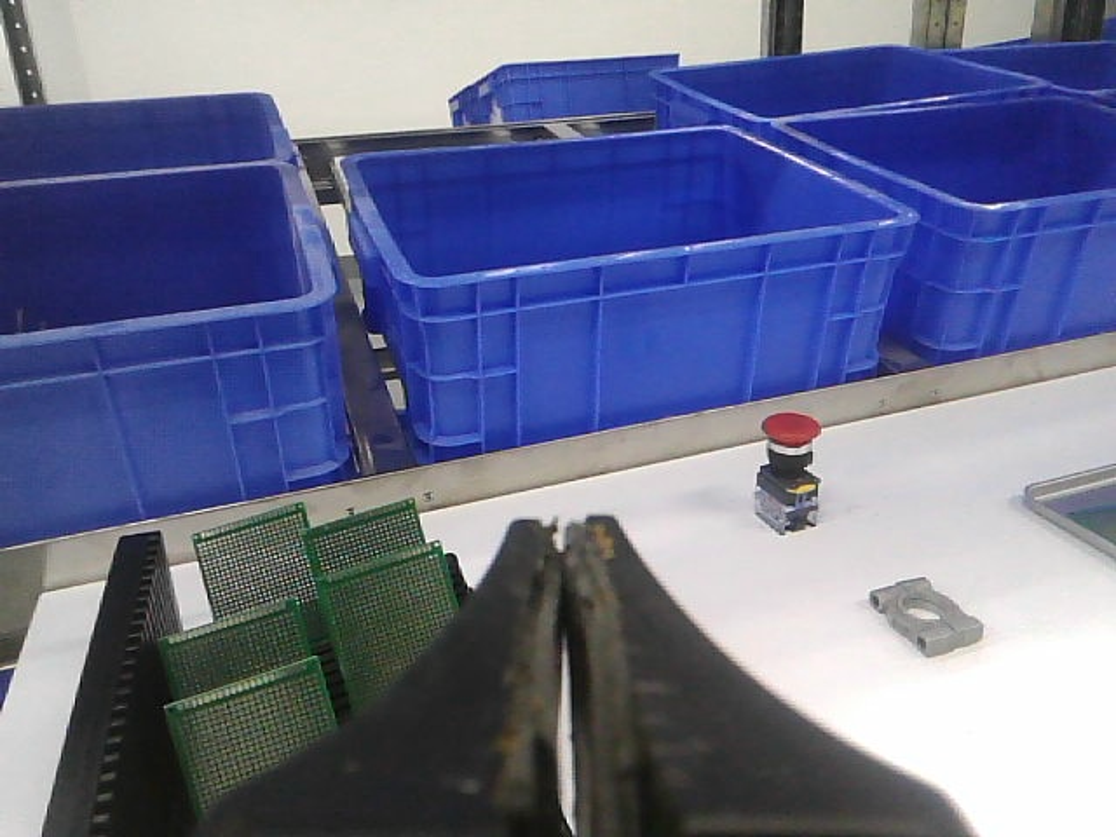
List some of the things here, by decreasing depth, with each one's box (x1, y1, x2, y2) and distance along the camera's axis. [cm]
- blue plastic bin: [450, 54, 678, 126]; 184.4 cm
- blue plastic bin: [950, 40, 1116, 101]; 140.3 cm
- blue plastic bin: [652, 45, 1041, 138]; 129.7 cm
- blue plastic bin: [0, 94, 298, 181]; 103.6 cm
- blue plastic bin: [781, 96, 1116, 363]; 73.8 cm
- blue plastic bin: [342, 127, 915, 460]; 59.9 cm
- blue plastic bin: [0, 164, 349, 546]; 52.6 cm
- gray metal bracket: [868, 577, 983, 657]; 50.5 cm
- green mesh panel: [192, 504, 316, 623]; 46.7 cm
- green mesh panel: [303, 499, 425, 575]; 44.7 cm
- green mesh panel: [317, 544, 457, 711]; 40.7 cm
- green mesh panel: [159, 600, 312, 699]; 38.6 cm
- green mesh panel: [166, 657, 337, 814]; 34.4 cm

